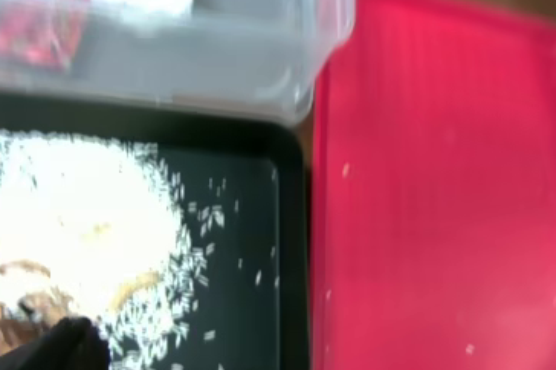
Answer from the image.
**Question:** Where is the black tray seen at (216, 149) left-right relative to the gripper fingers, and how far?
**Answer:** left 3.7 in

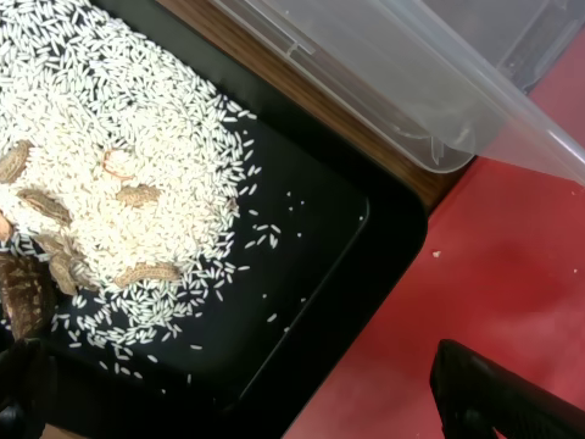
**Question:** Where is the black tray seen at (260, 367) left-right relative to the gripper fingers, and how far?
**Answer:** right 0.4 in

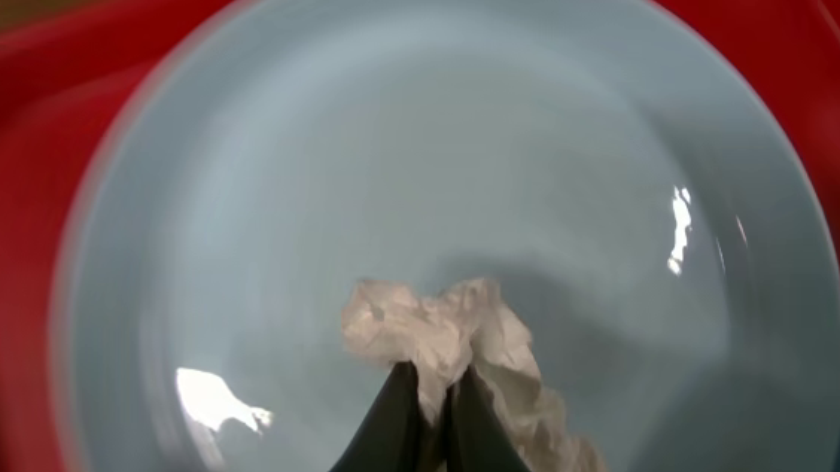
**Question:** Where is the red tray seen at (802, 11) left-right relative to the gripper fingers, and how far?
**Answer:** right 4.6 in

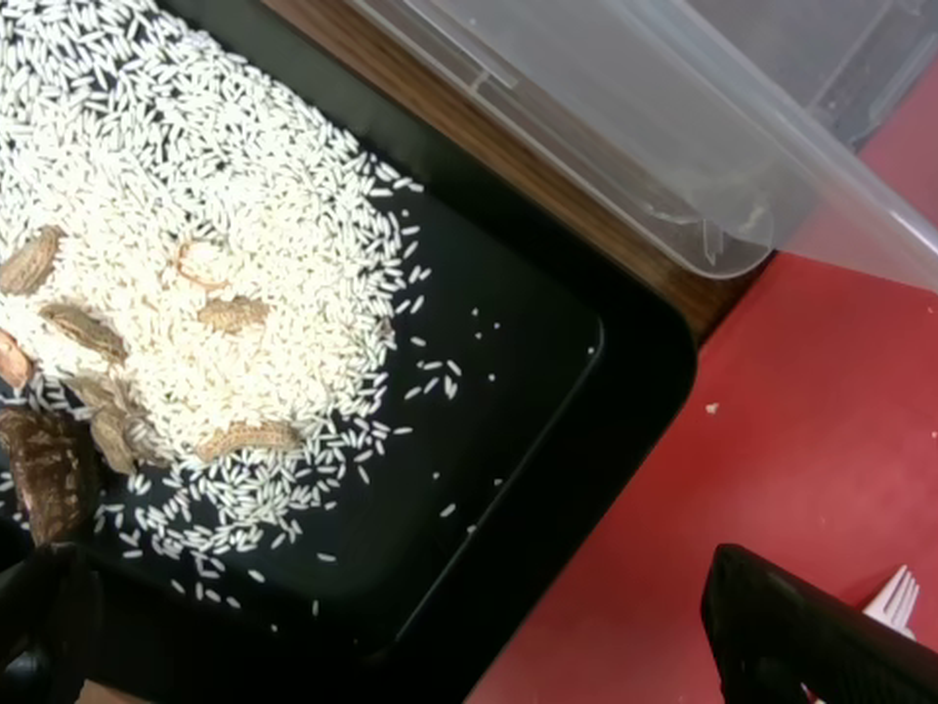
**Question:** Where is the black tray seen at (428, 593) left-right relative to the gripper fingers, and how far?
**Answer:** right 0.4 in

